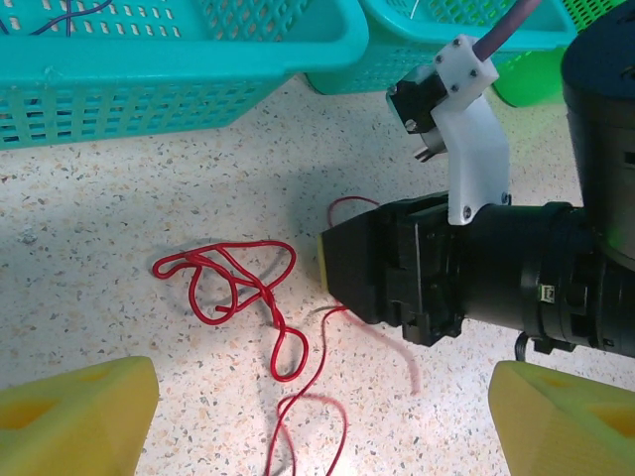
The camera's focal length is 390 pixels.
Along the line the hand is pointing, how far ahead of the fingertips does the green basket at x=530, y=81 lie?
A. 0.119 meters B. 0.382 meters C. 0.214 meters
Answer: B
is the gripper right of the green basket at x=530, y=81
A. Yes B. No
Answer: B
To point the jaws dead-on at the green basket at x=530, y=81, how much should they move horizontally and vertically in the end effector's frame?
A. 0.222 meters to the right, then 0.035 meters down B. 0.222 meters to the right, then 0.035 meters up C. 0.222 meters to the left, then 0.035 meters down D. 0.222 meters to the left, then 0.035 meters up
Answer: B
